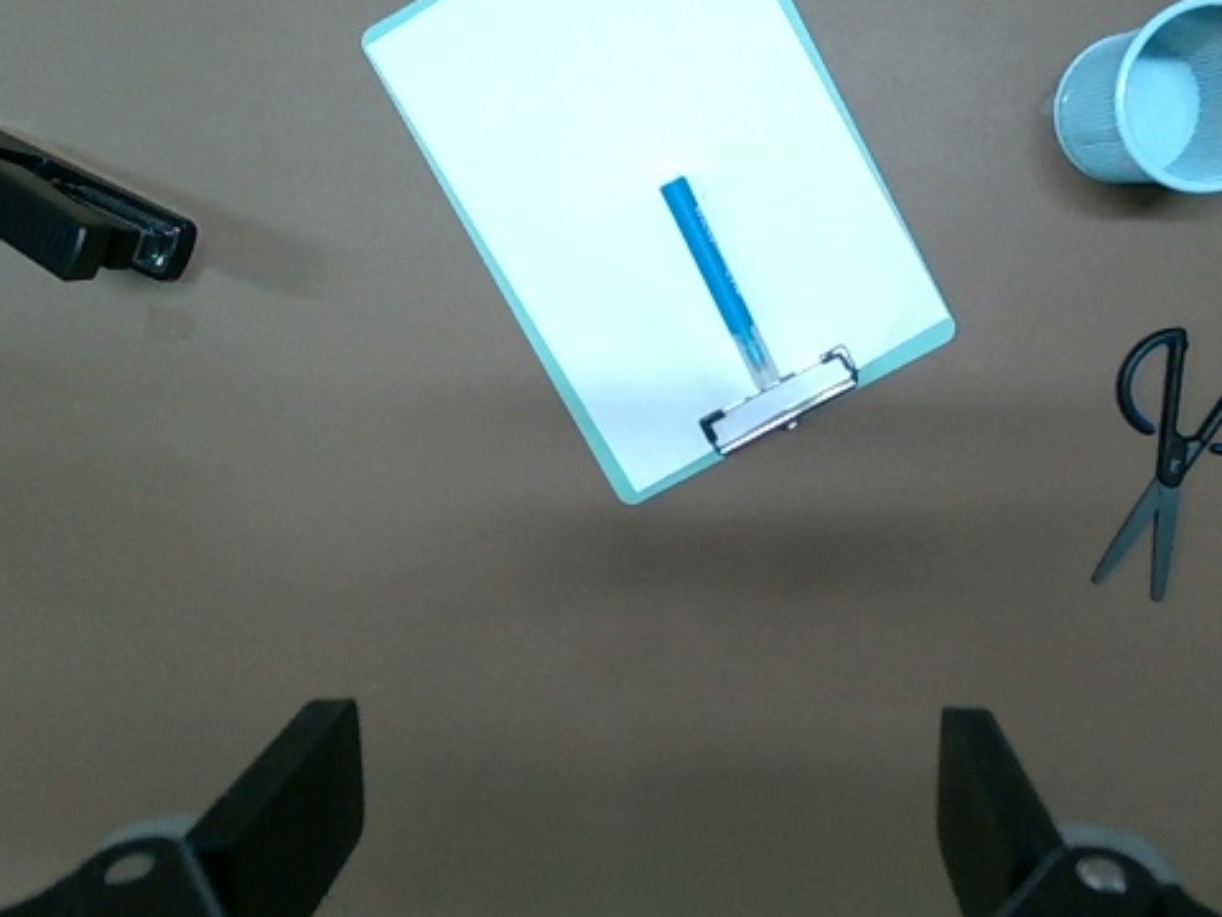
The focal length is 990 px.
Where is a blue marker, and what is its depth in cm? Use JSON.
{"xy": [675, 192], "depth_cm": 54.8}
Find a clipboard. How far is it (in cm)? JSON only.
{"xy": [619, 57], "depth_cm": 54.6}
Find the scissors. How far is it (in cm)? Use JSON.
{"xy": [1179, 452], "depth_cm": 57.5}
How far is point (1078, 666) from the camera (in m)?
0.601
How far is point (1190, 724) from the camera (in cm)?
60.6
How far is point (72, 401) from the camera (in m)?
0.584
